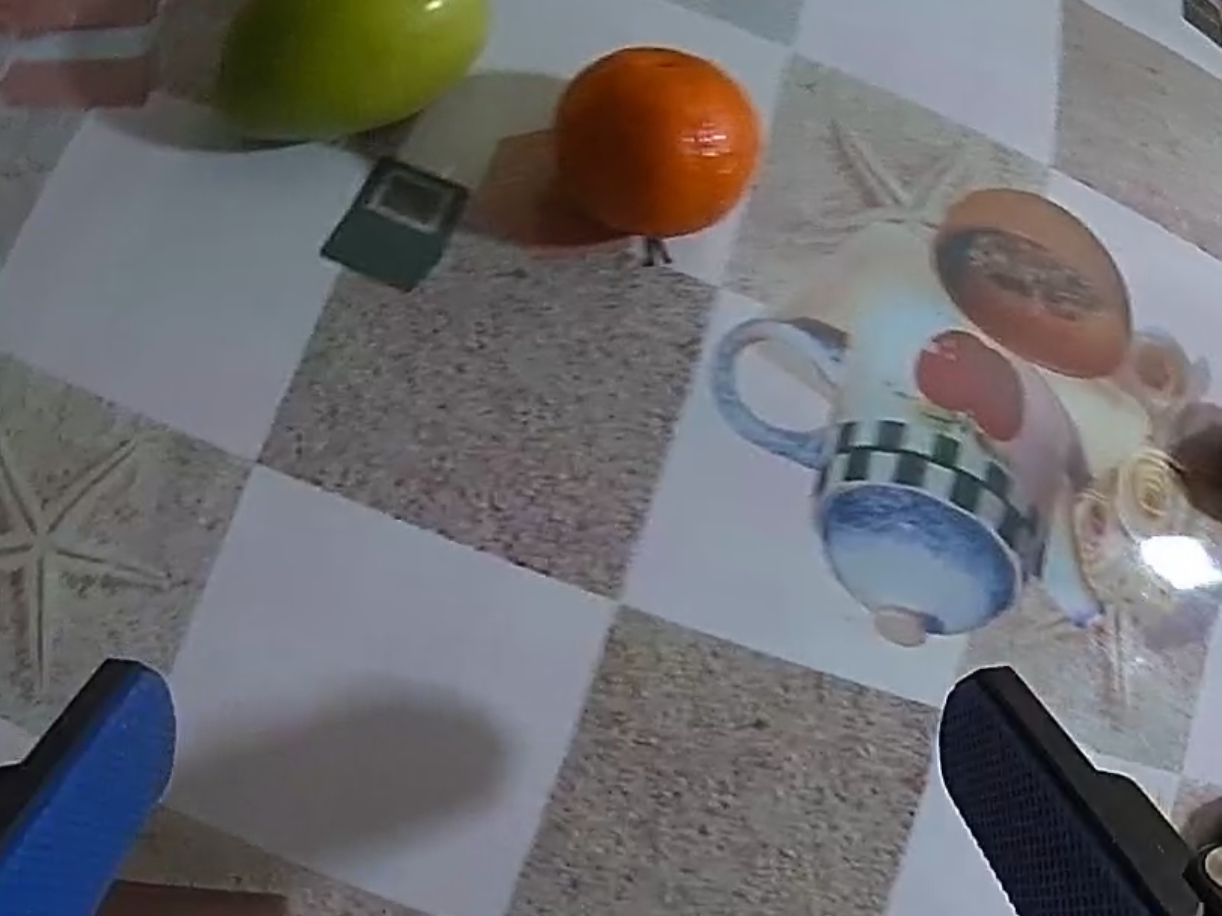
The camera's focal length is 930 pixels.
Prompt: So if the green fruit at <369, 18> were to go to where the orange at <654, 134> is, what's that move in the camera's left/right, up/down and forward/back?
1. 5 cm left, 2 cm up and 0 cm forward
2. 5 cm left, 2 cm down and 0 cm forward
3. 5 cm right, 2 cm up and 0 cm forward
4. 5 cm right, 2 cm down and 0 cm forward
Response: 4. 5 cm right, 2 cm down and 0 cm forward

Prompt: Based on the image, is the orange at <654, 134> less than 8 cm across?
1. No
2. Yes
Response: 2. Yes

